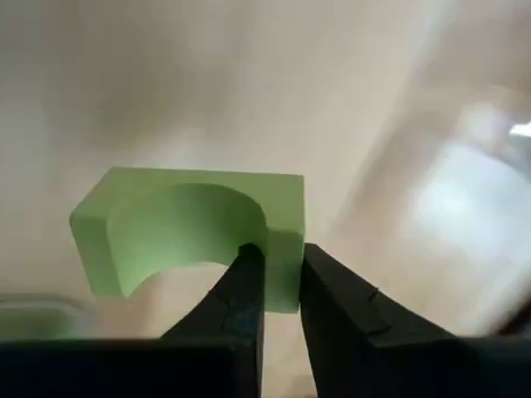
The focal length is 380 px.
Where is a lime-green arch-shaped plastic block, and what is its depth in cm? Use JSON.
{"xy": [159, 219], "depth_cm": 10.5}
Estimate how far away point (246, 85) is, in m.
0.150
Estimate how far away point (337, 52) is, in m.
0.153
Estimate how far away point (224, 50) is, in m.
0.140
